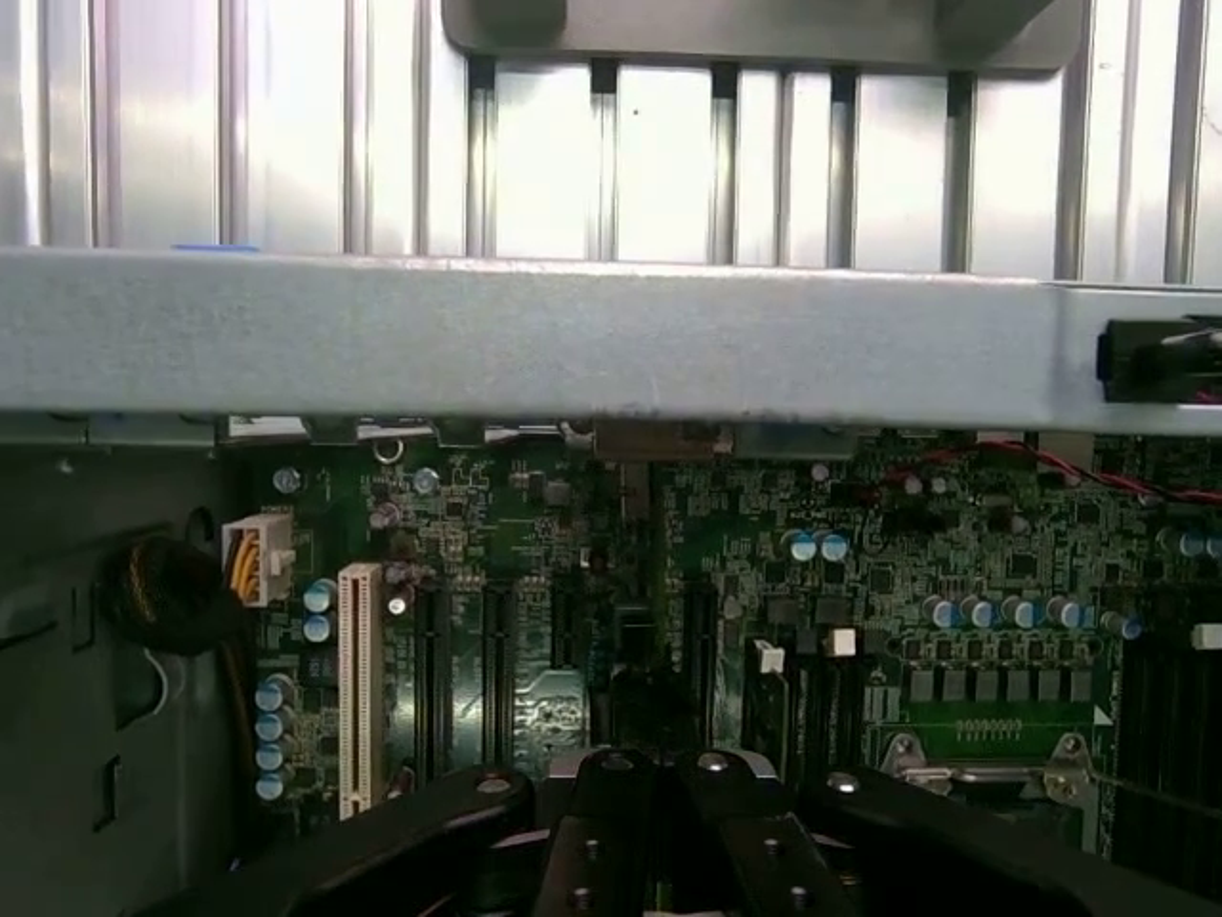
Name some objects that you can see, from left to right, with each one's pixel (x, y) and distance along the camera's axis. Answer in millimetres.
silver metal bar: [90, 331]; 77 mm
black cable bundle: [165, 595]; 169 mm
blue capacitor: [270, 786]; 221 mm
blue capacitor: [275, 690]; 221 mm
blue capacitor: [317, 629]; 220 mm
blue capacitor: [319, 597]; 220 mm
white PCI slot: [361, 696]; 220 mm
black memory slot: [432, 658]; 228 mm
black memory slot: [499, 597]; 229 mm
black memory slot: [566, 597]; 228 mm
black memory slot: [699, 635]; 227 mm
blue capacitor: [802, 547]; 225 mm
blue capacitor: [833, 547]; 225 mm
blue capacitor: [942, 612]; 230 mm
green computer motherboard: [976, 606]; 229 mm
blue capacitor: [980, 612]; 231 mm
blue capacitor: [1018, 612]; 230 mm
blue capacitor: [1064, 612]; 231 mm
blue capacitor: [1116, 623]; 235 mm

